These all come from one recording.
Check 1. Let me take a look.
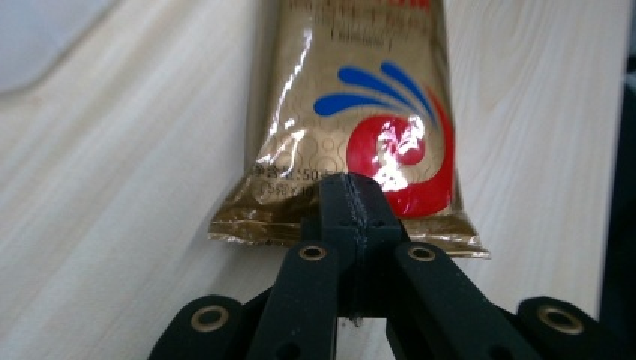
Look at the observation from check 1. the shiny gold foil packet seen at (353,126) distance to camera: 11.1 centimetres
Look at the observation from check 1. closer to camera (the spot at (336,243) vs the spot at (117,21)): the spot at (336,243)
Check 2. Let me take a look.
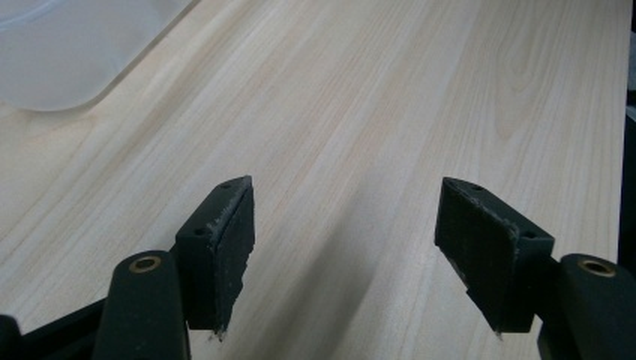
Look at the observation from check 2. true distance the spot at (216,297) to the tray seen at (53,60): 12.6 centimetres
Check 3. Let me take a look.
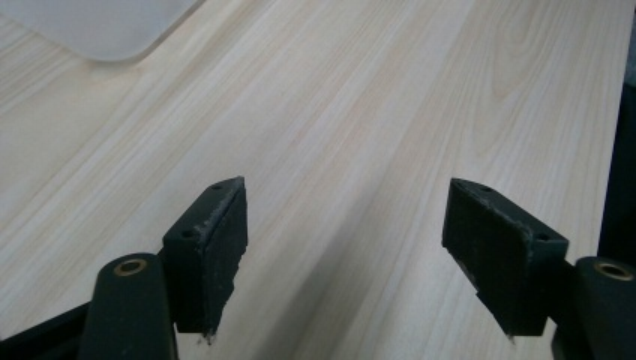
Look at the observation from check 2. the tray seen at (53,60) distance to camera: 12.7 centimetres
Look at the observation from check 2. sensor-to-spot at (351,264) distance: 13.0 centimetres
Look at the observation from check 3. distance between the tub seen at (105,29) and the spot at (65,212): 9.4 centimetres
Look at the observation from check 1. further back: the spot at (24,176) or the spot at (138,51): the spot at (138,51)
